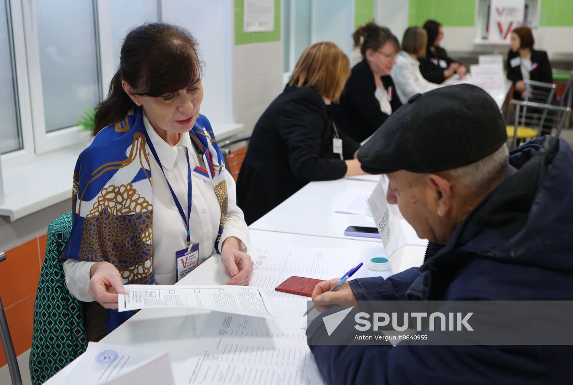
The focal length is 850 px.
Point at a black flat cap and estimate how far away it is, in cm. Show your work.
Location: (436, 132)
Edges: (358, 156), (500, 112)
Span in the image = sqrt((500 - 358)^2 + (156 - 112)^2) = 149 px
Actual span ≈ 25.2 cm
Distance = focal length * actual span / span in the image = 850 * 25.2 / 149 = 143.8 cm
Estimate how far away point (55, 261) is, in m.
1.937
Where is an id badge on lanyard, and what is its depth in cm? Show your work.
Location: (191, 250)
Edges: (144, 130), (191, 271)
Span in the image = sqrt((191 - 144)^2 + (271 - 130)^2) = 149 px
Actual span ≈ 35.4 cm
Distance = focal length * actual span / span in the image = 850 * 35.4 / 149 = 201.9 cm
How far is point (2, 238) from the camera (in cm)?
236.4
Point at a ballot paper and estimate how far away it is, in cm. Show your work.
Location: (196, 298)
Edges: (118, 295), (267, 301)
Span in the image = sqrt((267 - 118)^2 + (301 - 295)^2) = 149 px
Actual span ≈ 30.2 cm
Distance = focal length * actual span / span in the image = 850 * 30.2 / 149 = 172.3 cm
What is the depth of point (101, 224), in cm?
191.0
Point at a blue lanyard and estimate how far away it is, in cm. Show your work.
Location: (173, 192)
Edges: (145, 130), (190, 244)
Span in the image = sqrt((190 - 145)^2 + (244 - 130)^2) = 123 px
Actual span ≈ 29.1 cm
Distance = focal length * actual span / span in the image = 850 * 29.1 / 123 = 201.1 cm
